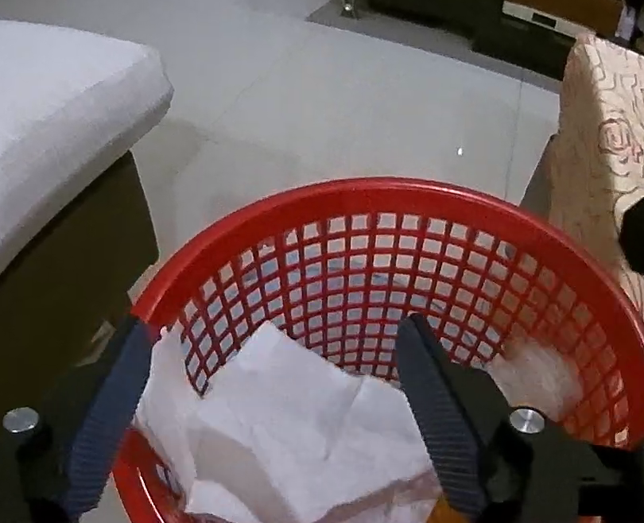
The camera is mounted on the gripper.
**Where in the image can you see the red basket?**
430,216

